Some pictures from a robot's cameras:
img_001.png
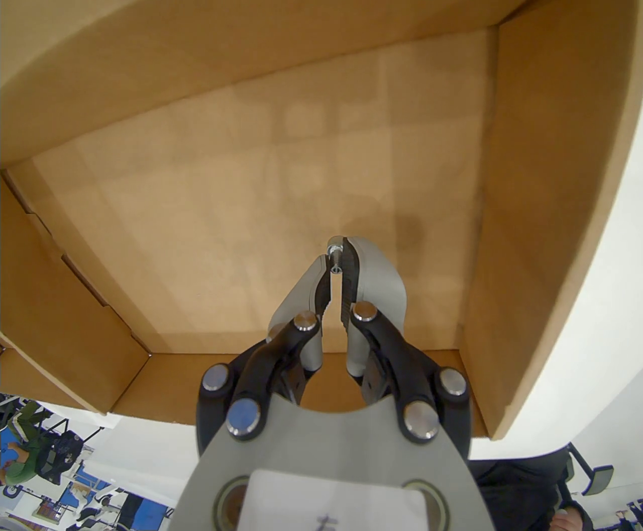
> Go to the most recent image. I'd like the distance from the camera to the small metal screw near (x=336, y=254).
The distance between the lens and the small metal screw near (x=336, y=254) is 12.2 cm.
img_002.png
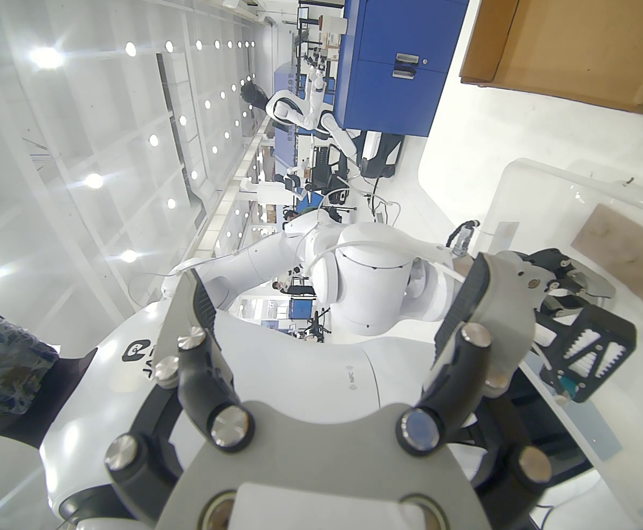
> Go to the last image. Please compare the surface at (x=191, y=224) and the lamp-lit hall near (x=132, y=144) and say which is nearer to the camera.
Comparing the surface at (x=191, y=224) and the lamp-lit hall near (x=132, y=144), the smaller distance from the camera belongs to the lamp-lit hall near (x=132, y=144).
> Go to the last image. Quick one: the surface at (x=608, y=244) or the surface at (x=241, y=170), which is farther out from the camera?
As for the surface at (x=241, y=170) and the surface at (x=608, y=244), the farther away is the surface at (x=241, y=170).
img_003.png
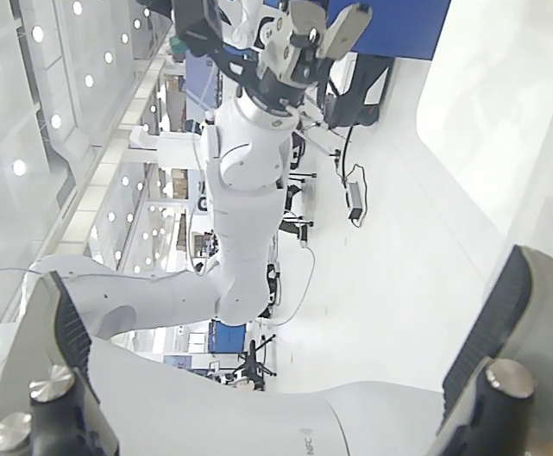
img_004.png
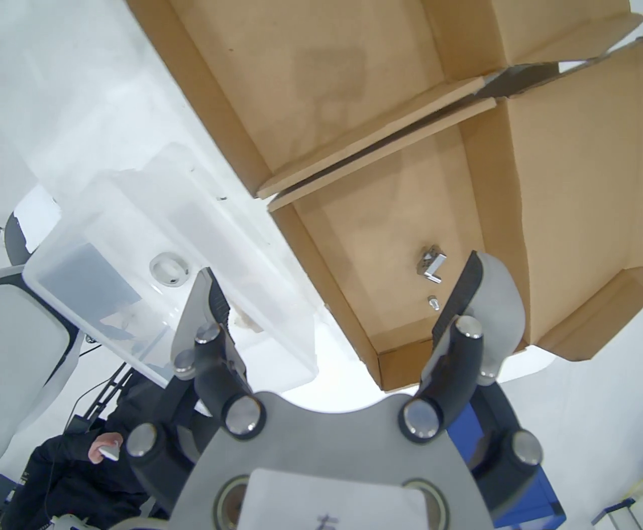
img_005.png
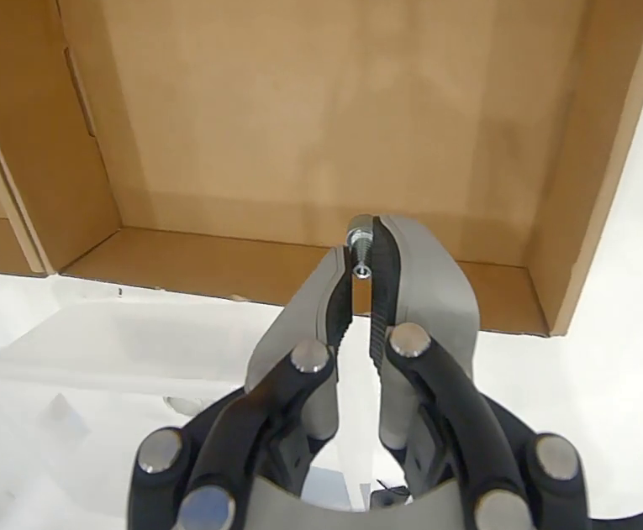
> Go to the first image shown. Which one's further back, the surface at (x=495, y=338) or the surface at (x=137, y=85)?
Comparing the surface at (x=495, y=338) with the surface at (x=137, y=85), the object at greater depth is the surface at (x=495, y=338).
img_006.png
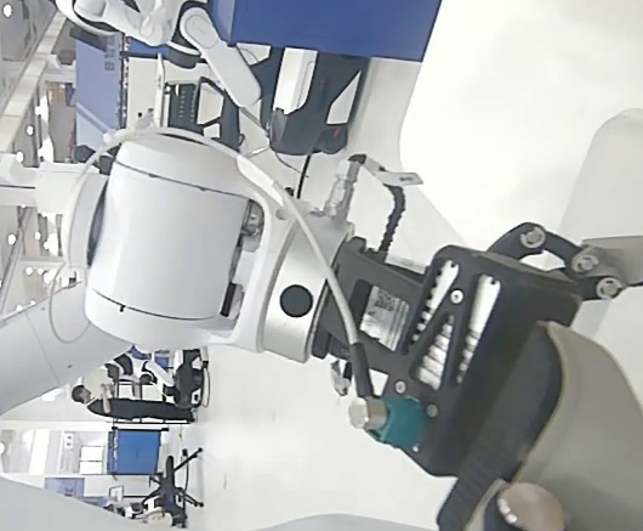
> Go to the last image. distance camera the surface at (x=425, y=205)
Measured from the camera, the surface at (x=425, y=205) is 65.8 cm away.
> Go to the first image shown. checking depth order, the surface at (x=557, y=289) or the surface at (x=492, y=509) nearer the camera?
Of the surface at (x=557, y=289) and the surface at (x=492, y=509), the one in front from the camera's view is the surface at (x=557, y=289).
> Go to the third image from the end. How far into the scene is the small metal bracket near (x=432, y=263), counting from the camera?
The z-distance from the camera to the small metal bracket near (x=432, y=263) is 30.8 cm.
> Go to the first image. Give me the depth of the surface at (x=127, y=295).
The distance from the camera to the surface at (x=127, y=295) is 19.6 cm.
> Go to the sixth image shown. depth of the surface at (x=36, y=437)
The surface at (x=36, y=437) appears at a camera distance of 391.1 cm.
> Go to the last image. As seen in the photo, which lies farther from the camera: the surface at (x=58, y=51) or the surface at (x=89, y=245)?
Between the surface at (x=58, y=51) and the surface at (x=89, y=245), the one lying at greater depth is the surface at (x=58, y=51).
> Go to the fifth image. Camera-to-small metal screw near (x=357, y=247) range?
The camera is separated from the small metal screw near (x=357, y=247) by 12.3 cm.
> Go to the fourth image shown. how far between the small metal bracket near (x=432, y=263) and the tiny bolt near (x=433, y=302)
The distance separating the small metal bracket near (x=432, y=263) and the tiny bolt near (x=433, y=302) is roughly 8.4 cm.
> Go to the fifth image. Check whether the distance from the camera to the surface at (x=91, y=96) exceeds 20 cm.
Yes
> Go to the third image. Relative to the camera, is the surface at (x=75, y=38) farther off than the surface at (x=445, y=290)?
Yes
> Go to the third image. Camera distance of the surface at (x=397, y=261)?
The camera sees the surface at (x=397, y=261) at a depth of 214.5 cm.
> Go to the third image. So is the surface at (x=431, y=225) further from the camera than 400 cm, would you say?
No
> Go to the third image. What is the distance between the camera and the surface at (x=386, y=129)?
The surface at (x=386, y=129) sits 241.5 cm from the camera.
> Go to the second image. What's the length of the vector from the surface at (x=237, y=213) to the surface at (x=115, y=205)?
The surface at (x=115, y=205) lies at a distance from the surface at (x=237, y=213) of about 207.8 cm.
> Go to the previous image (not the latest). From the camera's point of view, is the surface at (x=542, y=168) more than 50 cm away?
No
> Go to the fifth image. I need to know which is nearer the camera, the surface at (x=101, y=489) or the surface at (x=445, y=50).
Weighing the surface at (x=101, y=489) against the surface at (x=445, y=50) for camera distance, the nearer is the surface at (x=445, y=50).
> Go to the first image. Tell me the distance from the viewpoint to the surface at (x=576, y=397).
The camera is separated from the surface at (x=576, y=397) by 23.1 cm.
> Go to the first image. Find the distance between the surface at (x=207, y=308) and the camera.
The surface at (x=207, y=308) appears at a camera distance of 19.2 cm.
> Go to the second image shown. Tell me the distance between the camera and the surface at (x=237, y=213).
Relative to the camera, the surface at (x=237, y=213) sits at a depth of 511.5 cm.
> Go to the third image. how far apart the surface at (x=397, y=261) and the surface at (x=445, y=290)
From the surface at (x=397, y=261) to the surface at (x=445, y=290) it is 45.4 cm.
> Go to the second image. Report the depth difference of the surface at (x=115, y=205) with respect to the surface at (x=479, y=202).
From the viewpoint, the surface at (x=115, y=205) is farther than the surface at (x=479, y=202) by approximately 288.4 cm.
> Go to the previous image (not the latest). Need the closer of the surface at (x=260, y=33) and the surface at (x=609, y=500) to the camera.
Of the surface at (x=260, y=33) and the surface at (x=609, y=500), the shallower in depth is the surface at (x=260, y=33).
